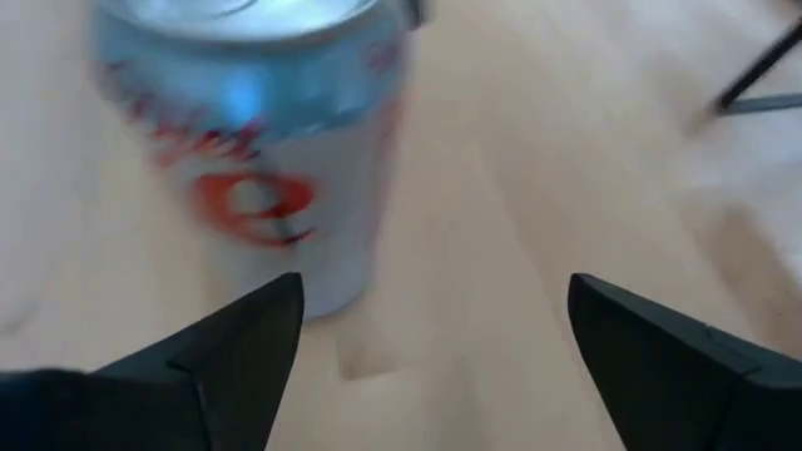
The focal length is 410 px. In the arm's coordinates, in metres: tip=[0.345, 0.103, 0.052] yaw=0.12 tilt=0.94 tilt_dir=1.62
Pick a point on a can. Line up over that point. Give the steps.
Can: at (252, 85)
Going straight down, the gripper lands at: (414, 360)
Offset right in the image ≈ -0.044 m
Offset up in the image ≈ 0.023 m
Image right, in the arm's axes = (cos(yaw), sin(yaw)) = (cos(0.12), sin(0.12)) = (0.993, 0.120)
Image up, in the arm's axes = (-sin(yaw), cos(yaw)) = (-0.120, 0.993)
Move = offset right × image right + offset up × image up = -0.044 × (0.993, 0.120) + 0.023 × (-0.120, 0.993) = (-0.046, 0.018) m
Target = tip + move = (0.345, 0.103) + (-0.046, 0.018) = (0.299, 0.121) m
Distance to move = √((-0.046)² + 0.018²) = 0.049 m
Already lined up (within 0.02 m)? 0.049 ≥ 0.02, so no
